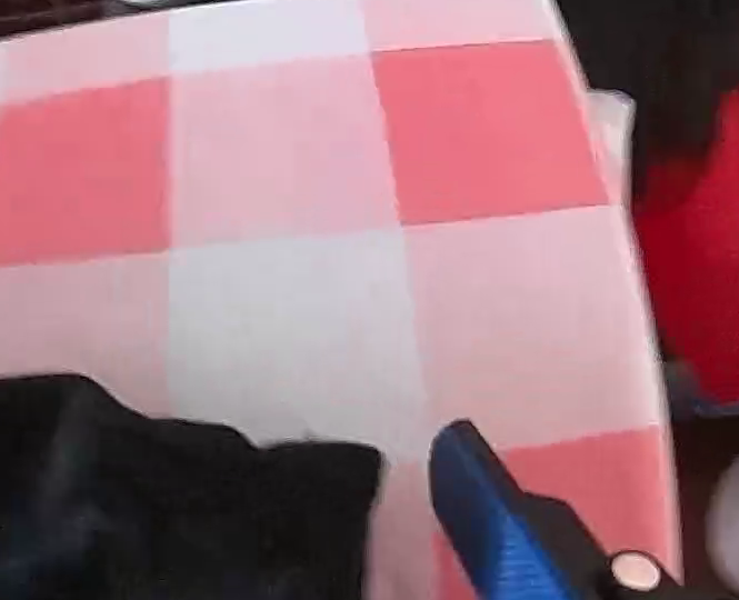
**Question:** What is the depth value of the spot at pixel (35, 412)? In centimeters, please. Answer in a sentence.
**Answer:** In this image, the depth of the spot at pixel (35, 412) is roughly 13.8 centimeters.

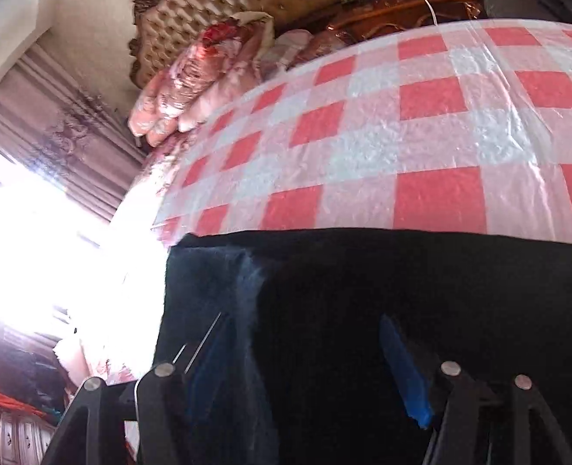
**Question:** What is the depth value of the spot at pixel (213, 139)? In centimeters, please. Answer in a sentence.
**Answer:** In this image, the depth of the spot at pixel (213, 139) is roughly 44.7 centimeters.

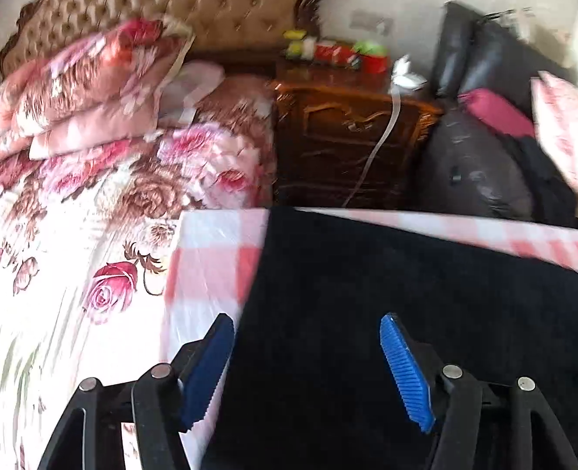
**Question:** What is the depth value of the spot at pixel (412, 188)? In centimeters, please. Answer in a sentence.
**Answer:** In this image, the depth of the spot at pixel (412, 188) is roughly 103.8 centimeters.

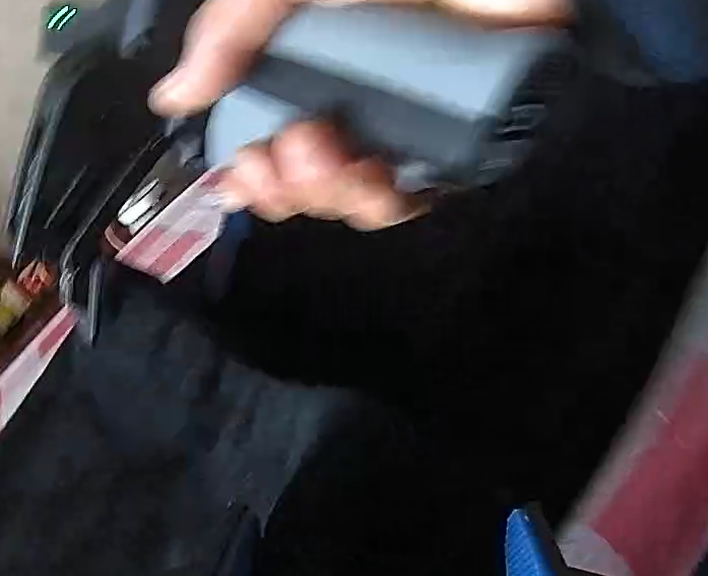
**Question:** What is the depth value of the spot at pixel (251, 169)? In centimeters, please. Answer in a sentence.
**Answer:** In this image, the depth of the spot at pixel (251, 169) is roughly 15.4 centimeters.

